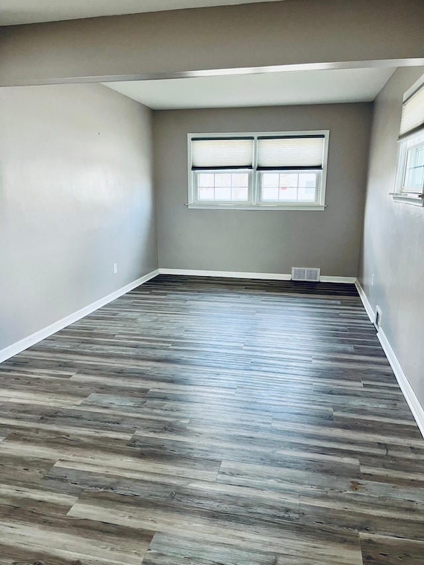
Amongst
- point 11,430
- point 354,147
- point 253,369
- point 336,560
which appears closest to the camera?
point 336,560

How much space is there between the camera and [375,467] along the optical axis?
215cm

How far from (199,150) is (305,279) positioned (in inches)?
104

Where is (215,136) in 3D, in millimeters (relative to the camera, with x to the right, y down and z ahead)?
(56, -2242, 6309)

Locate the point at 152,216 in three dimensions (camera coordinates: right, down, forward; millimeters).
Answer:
(-958, -1060, 6625)

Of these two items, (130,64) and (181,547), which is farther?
(130,64)

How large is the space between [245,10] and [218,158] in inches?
154

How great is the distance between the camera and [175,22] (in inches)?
104

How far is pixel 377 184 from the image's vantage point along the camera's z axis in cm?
484

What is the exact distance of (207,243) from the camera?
671 cm

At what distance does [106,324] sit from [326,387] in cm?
243

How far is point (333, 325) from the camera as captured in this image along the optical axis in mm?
4367

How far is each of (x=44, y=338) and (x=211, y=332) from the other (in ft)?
5.33

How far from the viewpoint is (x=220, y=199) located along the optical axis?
21.6 ft

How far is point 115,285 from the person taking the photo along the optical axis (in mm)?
5441

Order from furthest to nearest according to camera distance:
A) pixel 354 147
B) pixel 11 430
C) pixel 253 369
pixel 354 147, pixel 253 369, pixel 11 430

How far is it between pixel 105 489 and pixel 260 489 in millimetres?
759

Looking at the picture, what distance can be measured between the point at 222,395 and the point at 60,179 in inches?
108

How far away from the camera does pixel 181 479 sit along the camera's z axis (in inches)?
81.6

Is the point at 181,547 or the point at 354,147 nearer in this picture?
the point at 181,547

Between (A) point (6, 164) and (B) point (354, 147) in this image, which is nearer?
(A) point (6, 164)

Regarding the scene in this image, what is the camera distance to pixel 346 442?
238cm

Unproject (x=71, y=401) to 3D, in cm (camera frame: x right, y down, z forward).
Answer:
(-97, 82, 283)
